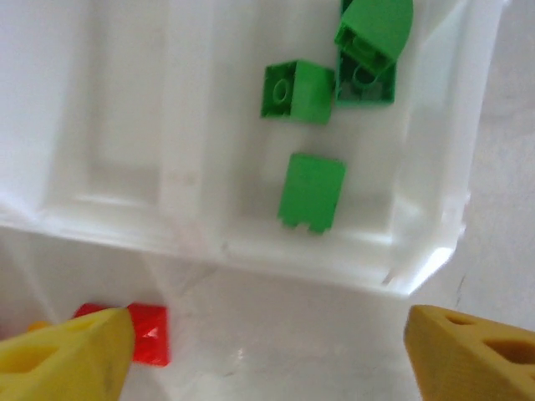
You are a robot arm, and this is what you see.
Does the right half of the photo contain more or less of the small red plastic brick at (149, 317) than the left half?
Answer:
Less
Would a depth camera at this viewpoint give the small red plastic brick at (149, 317) a greater depth reading than the green brick at (374, 29)?
Answer:
Yes
If this photo were printed on thin paper and viewed through the back against a light, would the green brick at (374, 29) appear to the right or left of the small red plastic brick at (149, 317)?
Answer:
Left
